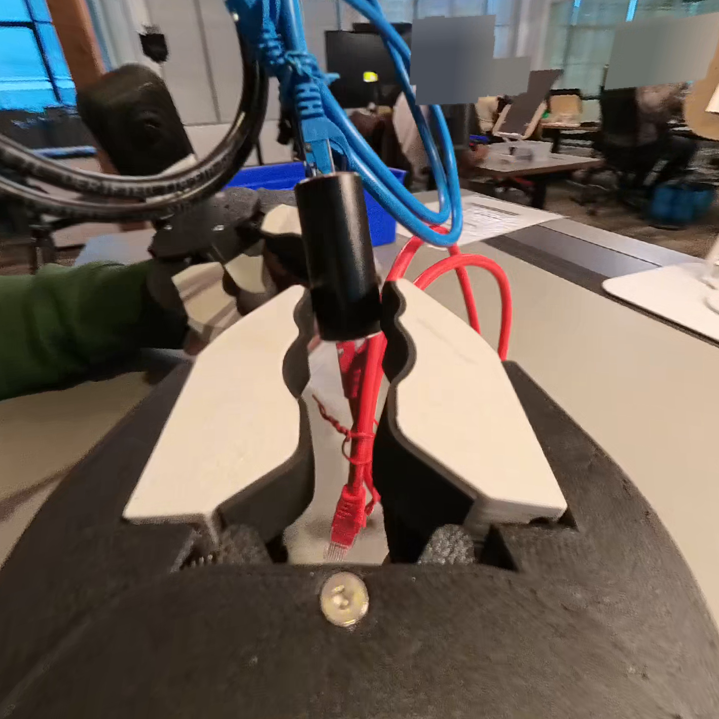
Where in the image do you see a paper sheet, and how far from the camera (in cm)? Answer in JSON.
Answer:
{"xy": [498, 214], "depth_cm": 70.3}

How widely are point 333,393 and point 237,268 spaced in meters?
0.127

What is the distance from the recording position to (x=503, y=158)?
2499 millimetres

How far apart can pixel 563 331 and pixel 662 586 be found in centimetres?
35.5

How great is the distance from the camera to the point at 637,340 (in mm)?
360

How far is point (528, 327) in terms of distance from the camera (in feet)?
1.262

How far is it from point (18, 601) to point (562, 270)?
544 mm

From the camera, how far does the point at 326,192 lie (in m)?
0.120

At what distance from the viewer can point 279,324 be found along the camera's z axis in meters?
0.106

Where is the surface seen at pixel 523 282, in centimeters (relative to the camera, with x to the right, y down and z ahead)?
(19.0, -9.4, 46.8)

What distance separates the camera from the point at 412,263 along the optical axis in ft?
1.739

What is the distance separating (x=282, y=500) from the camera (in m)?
0.075

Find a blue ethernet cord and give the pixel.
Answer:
(371, 51)

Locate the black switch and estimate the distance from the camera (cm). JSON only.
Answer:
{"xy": [337, 266], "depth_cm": 12.6}

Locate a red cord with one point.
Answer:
(356, 435)

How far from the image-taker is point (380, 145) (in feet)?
7.193

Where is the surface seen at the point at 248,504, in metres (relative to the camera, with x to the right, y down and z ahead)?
(-0.018, 0.022, 0.068)

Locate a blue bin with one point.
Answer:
[377, 219]
